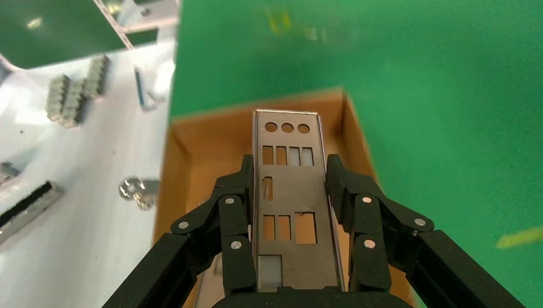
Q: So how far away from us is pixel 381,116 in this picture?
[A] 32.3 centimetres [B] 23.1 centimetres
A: [A]
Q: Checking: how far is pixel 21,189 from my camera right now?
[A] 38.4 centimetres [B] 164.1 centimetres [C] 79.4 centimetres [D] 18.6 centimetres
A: [A]
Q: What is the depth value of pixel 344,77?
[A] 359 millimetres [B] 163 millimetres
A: [A]
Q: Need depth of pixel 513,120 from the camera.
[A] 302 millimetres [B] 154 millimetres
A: [A]
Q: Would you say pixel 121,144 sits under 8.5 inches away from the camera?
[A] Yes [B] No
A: [B]
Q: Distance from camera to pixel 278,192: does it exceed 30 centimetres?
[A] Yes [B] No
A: [B]
